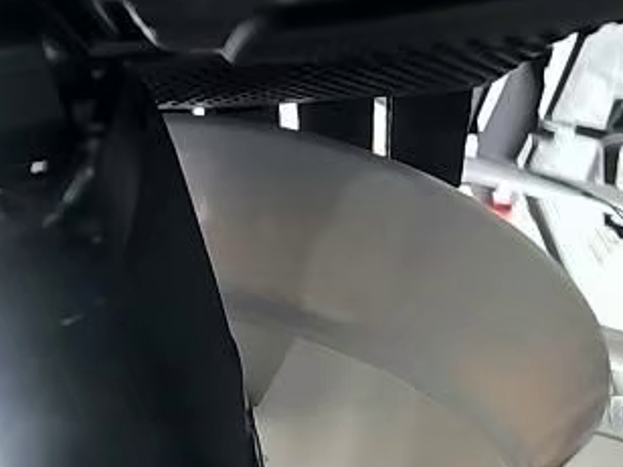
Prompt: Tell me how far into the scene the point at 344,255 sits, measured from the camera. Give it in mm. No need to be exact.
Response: 107 mm

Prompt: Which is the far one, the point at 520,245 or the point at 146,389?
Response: The point at 520,245

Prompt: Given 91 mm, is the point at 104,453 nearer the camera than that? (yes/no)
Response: Yes

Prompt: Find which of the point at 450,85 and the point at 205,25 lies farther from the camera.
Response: The point at 450,85

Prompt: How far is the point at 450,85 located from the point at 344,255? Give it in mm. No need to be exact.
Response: 37 mm

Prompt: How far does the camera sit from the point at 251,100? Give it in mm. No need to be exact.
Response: 85 mm

